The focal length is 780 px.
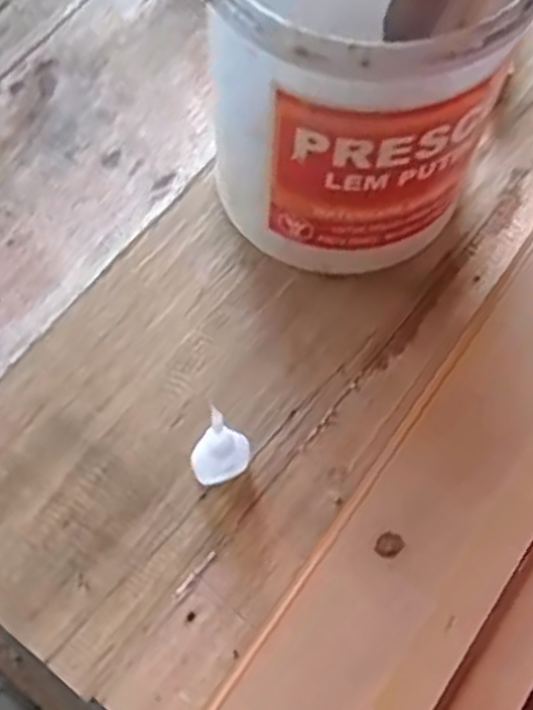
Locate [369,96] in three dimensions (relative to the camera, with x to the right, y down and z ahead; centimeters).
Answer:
(4.9, -12.3, 39.1)

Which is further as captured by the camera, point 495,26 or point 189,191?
point 189,191

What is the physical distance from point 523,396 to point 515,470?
0.052 m

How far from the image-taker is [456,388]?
1.549 ft

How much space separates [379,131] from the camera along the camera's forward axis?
419mm

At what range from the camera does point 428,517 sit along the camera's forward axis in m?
0.416

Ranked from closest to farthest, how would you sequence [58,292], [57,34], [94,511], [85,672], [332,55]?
[332,55] < [85,672] < [94,511] < [58,292] < [57,34]

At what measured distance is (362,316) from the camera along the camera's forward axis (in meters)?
0.528

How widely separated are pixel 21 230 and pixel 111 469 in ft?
0.634

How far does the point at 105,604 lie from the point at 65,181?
306 mm

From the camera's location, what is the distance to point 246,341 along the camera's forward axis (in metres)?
0.515

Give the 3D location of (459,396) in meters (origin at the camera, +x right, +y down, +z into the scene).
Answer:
(0.115, 0.026, 0.468)

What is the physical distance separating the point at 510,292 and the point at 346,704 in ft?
0.900

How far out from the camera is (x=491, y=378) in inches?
18.61

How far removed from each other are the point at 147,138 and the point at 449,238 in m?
0.231

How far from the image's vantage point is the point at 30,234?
55.4cm

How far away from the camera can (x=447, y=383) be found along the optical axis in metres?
0.477

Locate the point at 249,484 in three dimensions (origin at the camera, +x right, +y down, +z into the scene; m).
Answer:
(-0.011, 0.081, 0.471)

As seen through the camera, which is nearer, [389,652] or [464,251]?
[389,652]

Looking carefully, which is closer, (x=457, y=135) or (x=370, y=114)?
(x=370, y=114)

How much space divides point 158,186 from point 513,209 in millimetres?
251

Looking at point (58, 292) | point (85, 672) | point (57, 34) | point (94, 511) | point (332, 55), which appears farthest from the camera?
point (57, 34)

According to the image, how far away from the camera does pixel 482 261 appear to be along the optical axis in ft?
1.790
